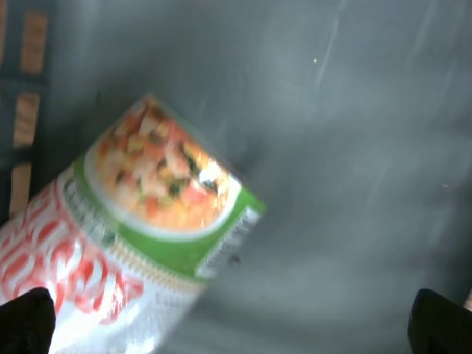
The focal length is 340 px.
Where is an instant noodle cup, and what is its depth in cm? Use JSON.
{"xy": [122, 238], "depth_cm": 11.9}
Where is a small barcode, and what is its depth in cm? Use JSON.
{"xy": [226, 248], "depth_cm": 13.3}
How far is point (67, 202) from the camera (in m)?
0.122
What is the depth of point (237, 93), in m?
0.177
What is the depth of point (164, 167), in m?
0.119
